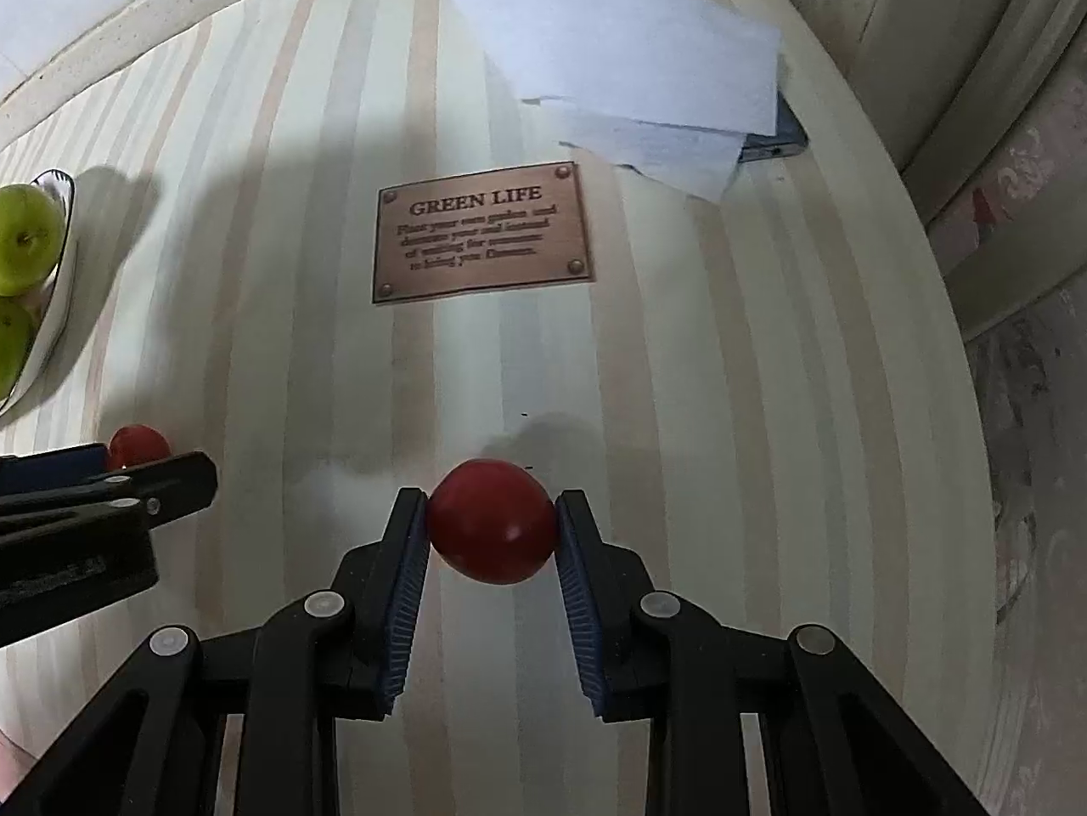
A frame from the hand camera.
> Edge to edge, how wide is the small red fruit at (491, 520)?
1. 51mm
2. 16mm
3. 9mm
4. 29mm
4. 29mm
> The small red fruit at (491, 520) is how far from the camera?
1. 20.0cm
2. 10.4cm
2. 10.4cm
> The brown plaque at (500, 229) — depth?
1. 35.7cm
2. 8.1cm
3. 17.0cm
3. 17.0cm
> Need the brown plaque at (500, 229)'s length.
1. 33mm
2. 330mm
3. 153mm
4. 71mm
4. 71mm
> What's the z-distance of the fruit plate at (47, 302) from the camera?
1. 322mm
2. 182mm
2. 182mm
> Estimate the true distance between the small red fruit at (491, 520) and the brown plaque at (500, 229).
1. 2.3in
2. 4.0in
2. 4.0in
